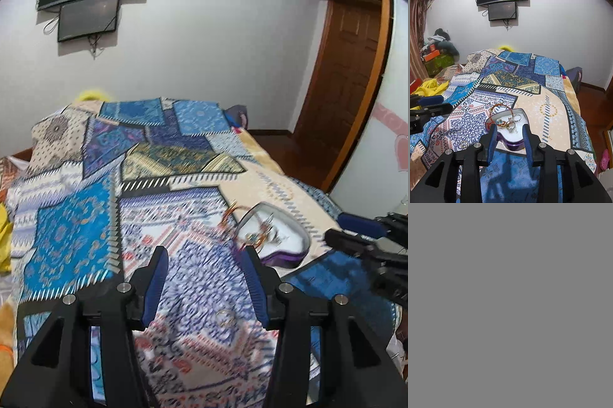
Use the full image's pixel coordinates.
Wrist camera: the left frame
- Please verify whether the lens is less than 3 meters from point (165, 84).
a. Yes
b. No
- a
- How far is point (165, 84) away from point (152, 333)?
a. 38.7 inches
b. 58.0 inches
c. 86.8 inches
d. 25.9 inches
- b
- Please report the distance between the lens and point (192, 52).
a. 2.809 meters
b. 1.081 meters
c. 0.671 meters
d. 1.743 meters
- b
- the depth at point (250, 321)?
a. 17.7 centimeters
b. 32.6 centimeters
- a
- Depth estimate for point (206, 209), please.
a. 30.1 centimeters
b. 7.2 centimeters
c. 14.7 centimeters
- a
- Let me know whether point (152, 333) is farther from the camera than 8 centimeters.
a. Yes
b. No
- a
